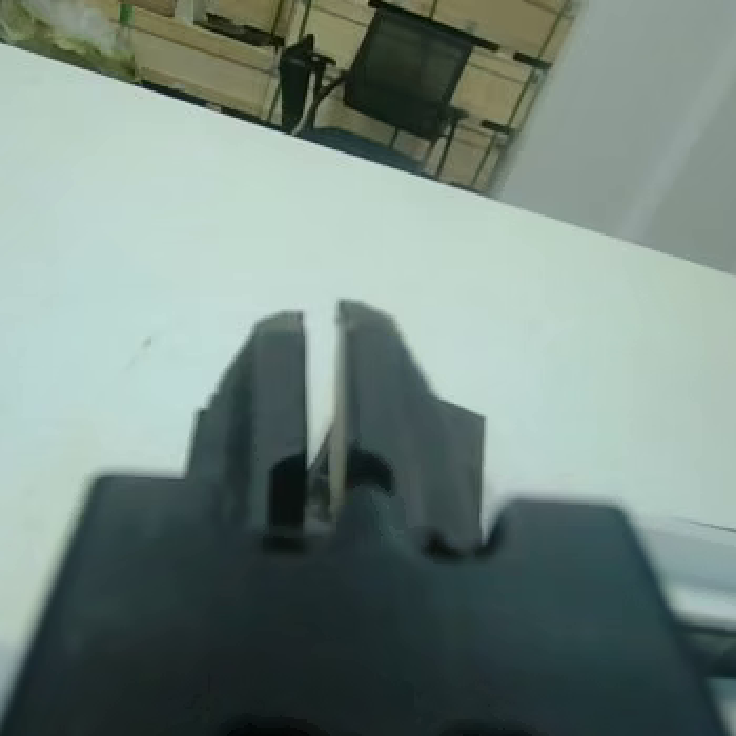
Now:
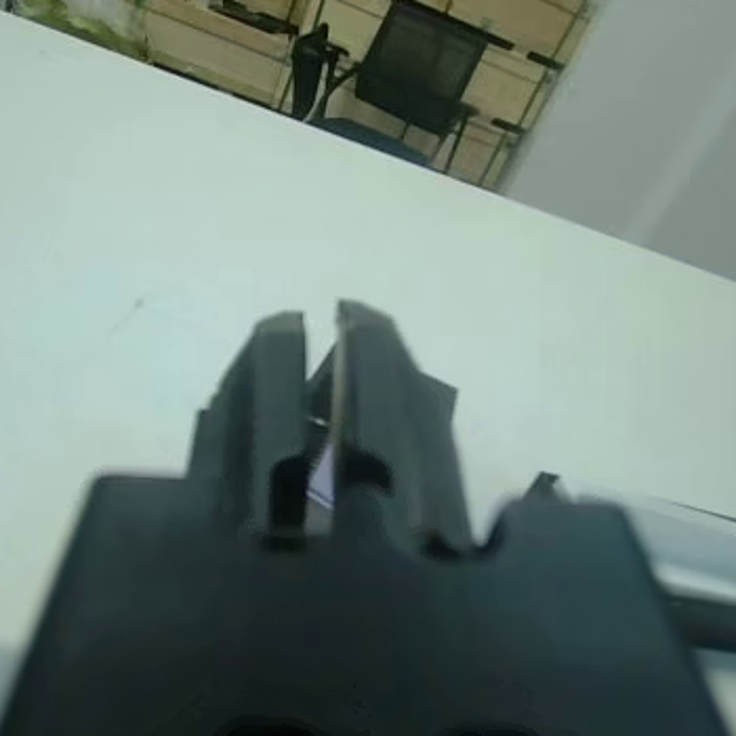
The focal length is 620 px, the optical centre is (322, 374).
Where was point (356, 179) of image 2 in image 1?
[356, 194]
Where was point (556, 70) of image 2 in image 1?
[542, 69]
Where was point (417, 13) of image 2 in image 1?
[401, 20]
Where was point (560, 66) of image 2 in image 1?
[546, 65]
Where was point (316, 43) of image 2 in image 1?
[302, 53]
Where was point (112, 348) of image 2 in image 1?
[124, 392]
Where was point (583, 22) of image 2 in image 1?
[567, 20]
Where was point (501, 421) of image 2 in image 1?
[527, 444]
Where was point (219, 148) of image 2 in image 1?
[217, 169]
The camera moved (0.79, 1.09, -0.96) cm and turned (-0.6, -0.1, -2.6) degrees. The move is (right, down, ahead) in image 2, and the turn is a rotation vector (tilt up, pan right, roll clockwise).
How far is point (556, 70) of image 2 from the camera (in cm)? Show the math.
In image 1: (542, 69)
Lens distortion: small
With the camera's turn undone = (542, 69) rotated by (0.6, 0.1, 2.6) degrees = (558, 71)
Shift in x = 558 - 556 = 2 px, too small to triangulate
Depth by eye ≈ 321.5 cm
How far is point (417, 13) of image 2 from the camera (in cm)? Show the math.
In image 1: (401, 20)
Lens distortion: small
With the camera's turn undone = (401, 20) rotated by (0.6, 0.1, 2.6) degrees = (419, 15)
Shift in x = 419 - 417 = 2 px, too small to triangulate
Depth by eye ≈ 276.6 cm
